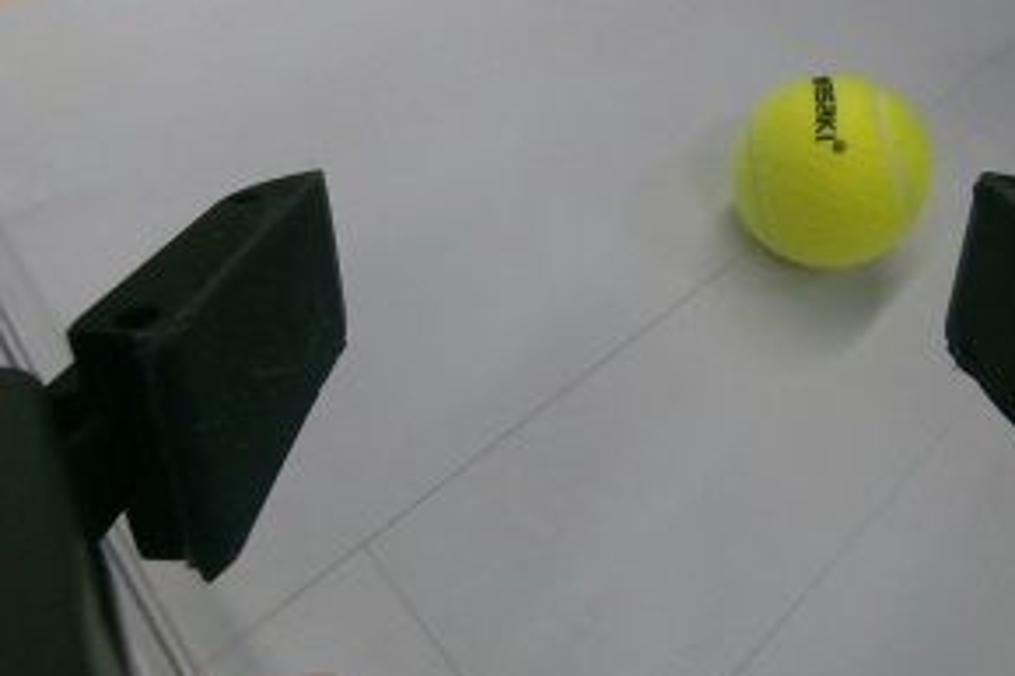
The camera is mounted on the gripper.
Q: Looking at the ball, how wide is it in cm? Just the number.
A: 6.3
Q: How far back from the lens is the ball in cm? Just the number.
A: 23.6
